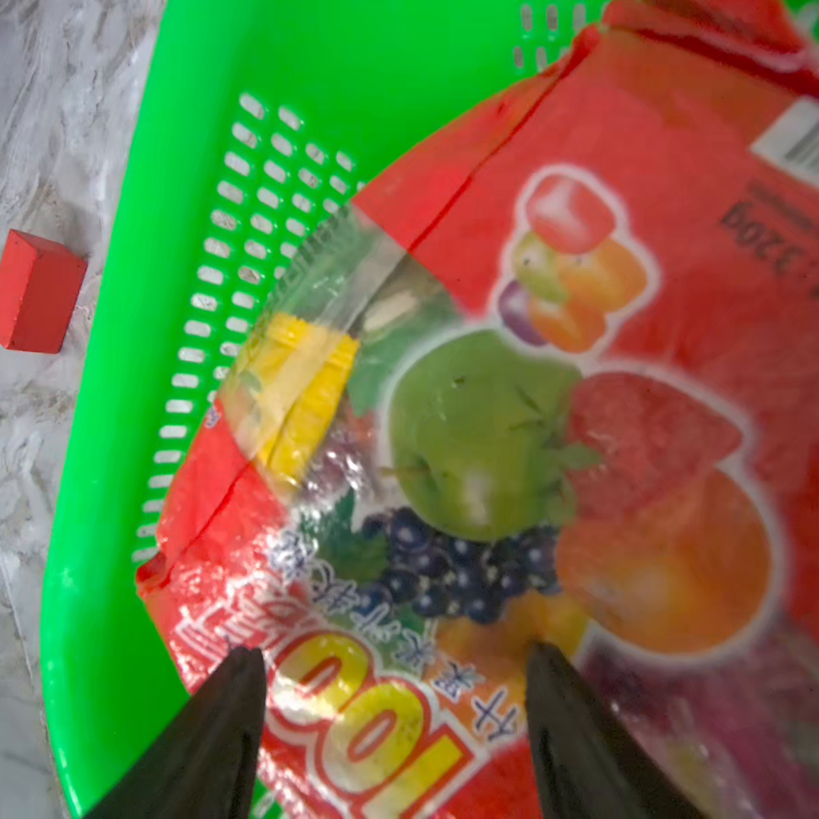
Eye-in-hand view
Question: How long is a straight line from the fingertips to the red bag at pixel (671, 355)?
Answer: 80 mm.

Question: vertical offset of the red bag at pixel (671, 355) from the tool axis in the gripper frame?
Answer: 57 mm up.

